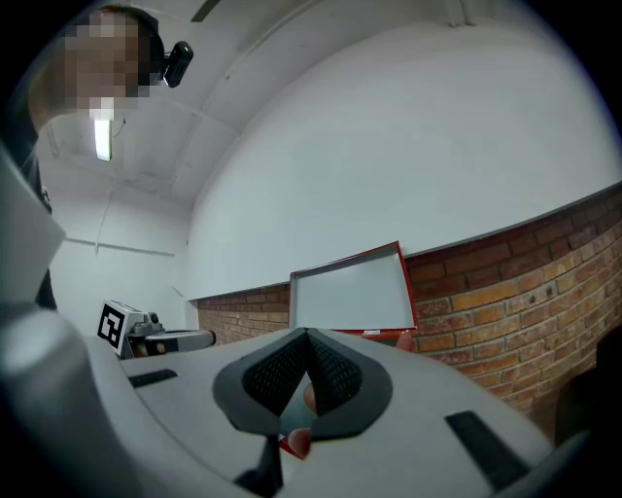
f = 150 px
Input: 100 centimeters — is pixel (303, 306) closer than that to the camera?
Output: yep
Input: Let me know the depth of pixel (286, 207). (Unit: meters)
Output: 0.634 meters
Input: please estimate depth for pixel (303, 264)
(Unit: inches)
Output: 20.8 inches
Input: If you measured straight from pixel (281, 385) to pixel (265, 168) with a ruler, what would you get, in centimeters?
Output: 96.9 centimeters
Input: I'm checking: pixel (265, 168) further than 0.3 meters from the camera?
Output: yep
